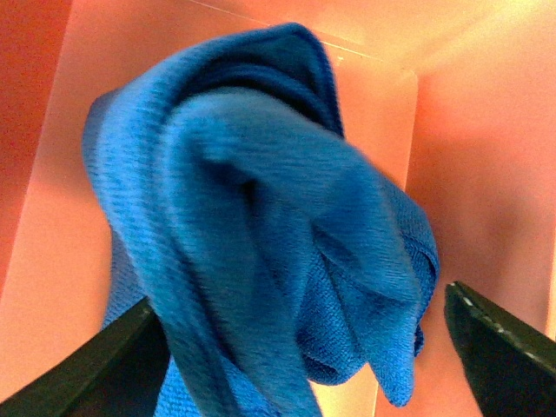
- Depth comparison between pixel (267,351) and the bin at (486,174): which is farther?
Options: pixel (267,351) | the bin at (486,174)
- the bin at (486,174)
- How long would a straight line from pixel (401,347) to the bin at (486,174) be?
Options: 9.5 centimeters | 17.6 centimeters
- 9.5 centimeters
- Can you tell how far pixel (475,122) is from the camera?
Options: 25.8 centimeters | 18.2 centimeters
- 18.2 centimeters
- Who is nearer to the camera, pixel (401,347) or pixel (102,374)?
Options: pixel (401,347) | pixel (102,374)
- pixel (102,374)
